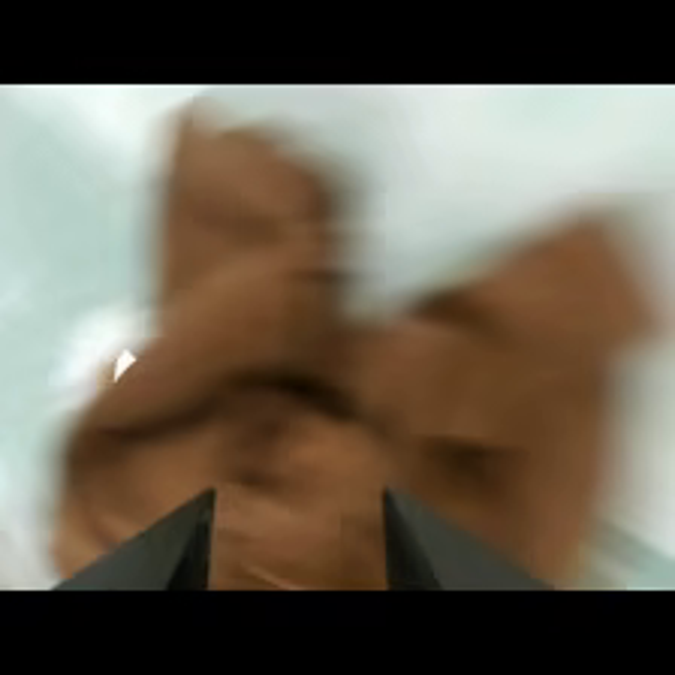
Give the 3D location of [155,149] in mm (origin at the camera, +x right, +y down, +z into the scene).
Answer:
(-86, -142, 433)

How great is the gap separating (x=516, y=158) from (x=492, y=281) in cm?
5.3

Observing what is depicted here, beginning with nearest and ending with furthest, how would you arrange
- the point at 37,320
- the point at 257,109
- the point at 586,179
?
the point at 586,179, the point at 257,109, the point at 37,320

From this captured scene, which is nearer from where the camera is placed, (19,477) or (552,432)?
(552,432)

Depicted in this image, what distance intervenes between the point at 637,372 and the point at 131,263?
31.6cm

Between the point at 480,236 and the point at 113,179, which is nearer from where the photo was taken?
the point at 480,236

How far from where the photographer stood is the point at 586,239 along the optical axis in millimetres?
283

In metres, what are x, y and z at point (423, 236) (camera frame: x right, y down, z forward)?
(0.062, -0.066, 0.327)

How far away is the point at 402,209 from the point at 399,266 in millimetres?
27

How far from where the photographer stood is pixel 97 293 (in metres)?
0.49

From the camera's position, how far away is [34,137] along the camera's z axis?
20.23 inches

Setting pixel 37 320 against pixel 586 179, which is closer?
pixel 586 179

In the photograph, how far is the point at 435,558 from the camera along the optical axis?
149mm

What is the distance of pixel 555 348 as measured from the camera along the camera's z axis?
0.944 feet

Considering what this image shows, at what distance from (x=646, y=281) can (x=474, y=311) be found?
6.7 centimetres

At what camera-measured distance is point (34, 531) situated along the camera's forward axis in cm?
57.3

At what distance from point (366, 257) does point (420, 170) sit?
5.0 cm

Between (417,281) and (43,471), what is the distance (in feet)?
1.20

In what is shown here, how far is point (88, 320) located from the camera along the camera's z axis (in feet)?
1.63

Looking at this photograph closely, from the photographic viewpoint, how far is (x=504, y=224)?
0.30 meters

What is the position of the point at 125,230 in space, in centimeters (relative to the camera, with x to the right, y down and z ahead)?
(-11.2, -9.6, 46.0)

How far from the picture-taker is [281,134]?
371 mm

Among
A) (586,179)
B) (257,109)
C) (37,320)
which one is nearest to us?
(586,179)
